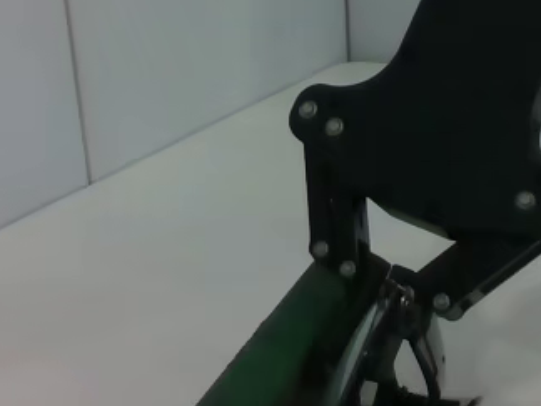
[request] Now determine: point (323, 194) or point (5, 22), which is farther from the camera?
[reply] Point (5, 22)
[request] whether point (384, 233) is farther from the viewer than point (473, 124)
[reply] Yes
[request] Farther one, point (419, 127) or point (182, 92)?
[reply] Point (182, 92)
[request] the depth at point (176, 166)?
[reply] ~687 millimetres
